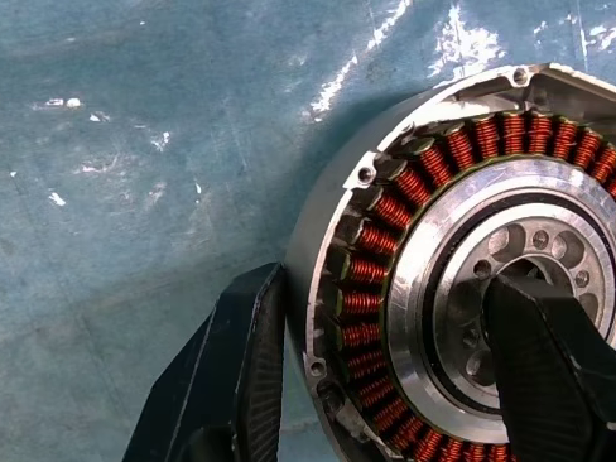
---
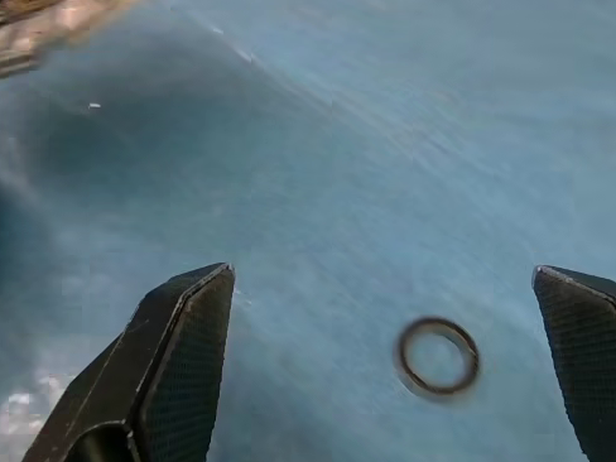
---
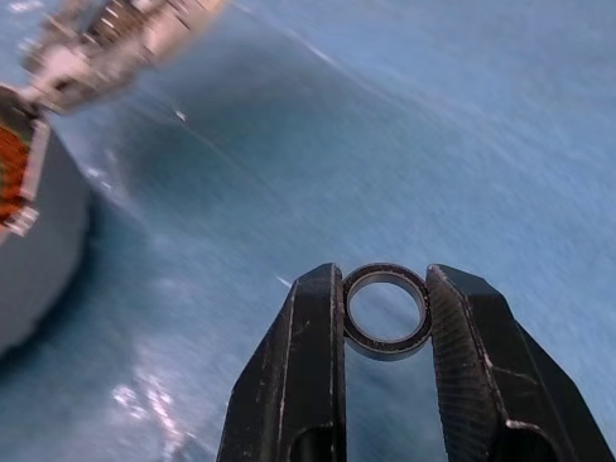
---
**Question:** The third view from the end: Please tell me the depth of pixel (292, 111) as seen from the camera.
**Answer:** ~4.2 in

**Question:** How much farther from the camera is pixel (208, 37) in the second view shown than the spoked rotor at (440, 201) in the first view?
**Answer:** 4.3 in

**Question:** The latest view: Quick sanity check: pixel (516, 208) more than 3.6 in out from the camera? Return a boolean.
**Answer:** true

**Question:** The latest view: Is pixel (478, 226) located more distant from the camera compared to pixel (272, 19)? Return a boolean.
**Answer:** false

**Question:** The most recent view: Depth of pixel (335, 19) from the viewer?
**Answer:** ~8.5 in

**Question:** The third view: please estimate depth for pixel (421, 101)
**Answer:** ~7.0 in

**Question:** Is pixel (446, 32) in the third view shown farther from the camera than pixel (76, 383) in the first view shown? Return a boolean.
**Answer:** true

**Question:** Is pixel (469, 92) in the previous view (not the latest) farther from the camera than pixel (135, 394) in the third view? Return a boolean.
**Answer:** true

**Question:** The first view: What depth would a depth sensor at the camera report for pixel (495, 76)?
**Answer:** ~3.8 in

